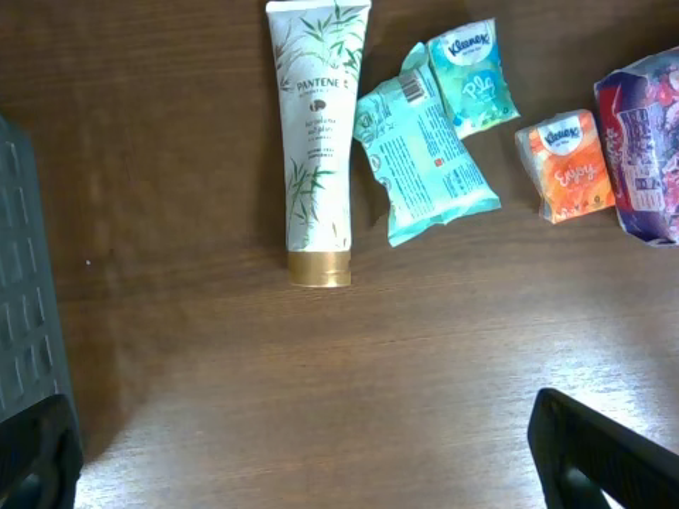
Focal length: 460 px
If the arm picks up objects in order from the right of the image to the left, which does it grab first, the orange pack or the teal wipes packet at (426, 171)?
the orange pack
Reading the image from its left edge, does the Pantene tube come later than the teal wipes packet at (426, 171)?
no
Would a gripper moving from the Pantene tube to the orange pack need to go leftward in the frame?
no
